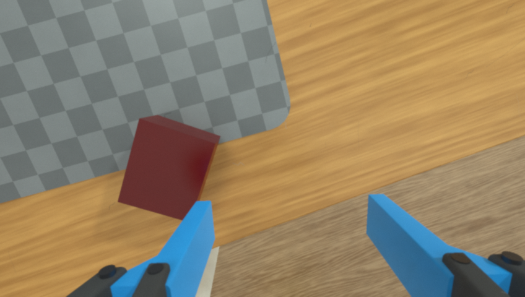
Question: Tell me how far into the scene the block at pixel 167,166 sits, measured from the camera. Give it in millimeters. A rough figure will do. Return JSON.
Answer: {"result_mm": 141}

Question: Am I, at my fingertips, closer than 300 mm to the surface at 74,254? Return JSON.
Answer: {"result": true}

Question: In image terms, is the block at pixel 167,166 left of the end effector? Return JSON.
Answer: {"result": true}

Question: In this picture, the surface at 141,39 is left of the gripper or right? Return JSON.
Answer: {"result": "left"}

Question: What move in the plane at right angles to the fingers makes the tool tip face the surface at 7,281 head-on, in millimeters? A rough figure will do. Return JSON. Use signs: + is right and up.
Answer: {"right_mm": -204, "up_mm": -73}

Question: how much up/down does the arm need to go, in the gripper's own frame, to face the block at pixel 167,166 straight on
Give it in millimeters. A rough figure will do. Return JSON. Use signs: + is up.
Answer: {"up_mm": 23}

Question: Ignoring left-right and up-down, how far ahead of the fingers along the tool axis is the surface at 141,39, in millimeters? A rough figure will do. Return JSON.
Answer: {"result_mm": 45}

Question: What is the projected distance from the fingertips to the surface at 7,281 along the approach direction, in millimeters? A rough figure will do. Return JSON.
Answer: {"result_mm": 34}

